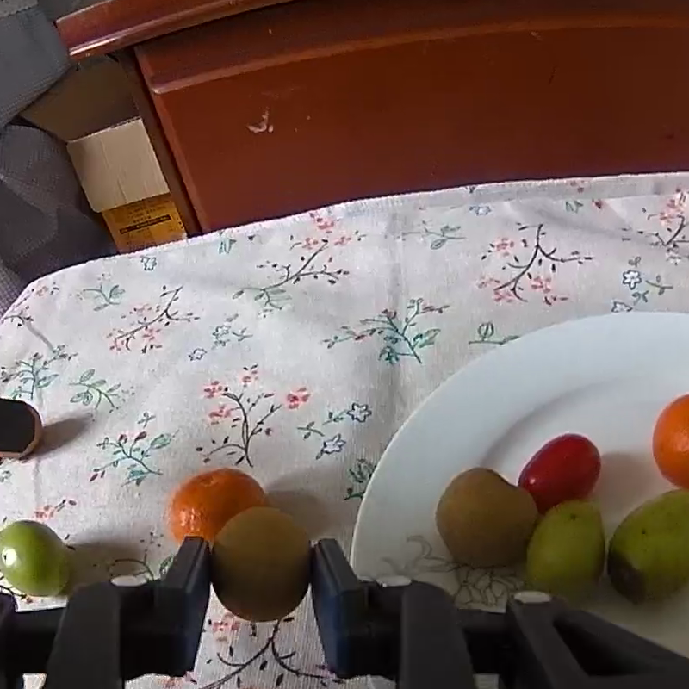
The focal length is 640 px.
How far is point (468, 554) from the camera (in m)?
0.173
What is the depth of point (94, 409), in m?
0.310
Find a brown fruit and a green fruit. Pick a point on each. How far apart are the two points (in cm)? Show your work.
Brown fruit: pixel (258, 575), depth ≈ 13.5 cm
Green fruit: pixel (661, 544), depth ≈ 14.3 cm
Offset across the image ≈ 10.6 cm
Depth offset = 14.3 − 13.5 = 0.8 cm
Straight-line distance = √(offset across the image² + depth offset²) = √(10.6² + 0.8²) = 10.6 cm
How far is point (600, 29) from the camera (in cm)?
24.8
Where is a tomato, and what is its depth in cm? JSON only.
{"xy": [565, 470], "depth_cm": 17.8}
